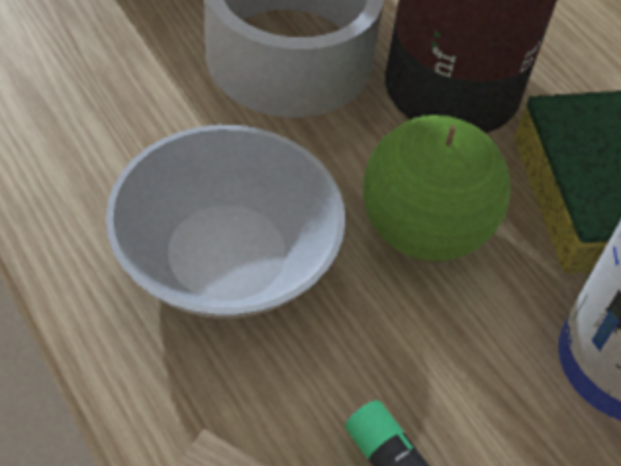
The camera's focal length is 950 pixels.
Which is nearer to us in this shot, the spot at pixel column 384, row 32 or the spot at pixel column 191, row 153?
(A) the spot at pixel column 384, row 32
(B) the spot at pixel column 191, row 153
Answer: (B) the spot at pixel column 191, row 153
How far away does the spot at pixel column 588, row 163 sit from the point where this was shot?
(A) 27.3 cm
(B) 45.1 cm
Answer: (B) 45.1 cm
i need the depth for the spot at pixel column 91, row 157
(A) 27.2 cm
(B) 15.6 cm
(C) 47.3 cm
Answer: (C) 47.3 cm
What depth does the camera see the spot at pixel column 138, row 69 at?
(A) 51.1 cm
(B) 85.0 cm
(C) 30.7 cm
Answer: (A) 51.1 cm
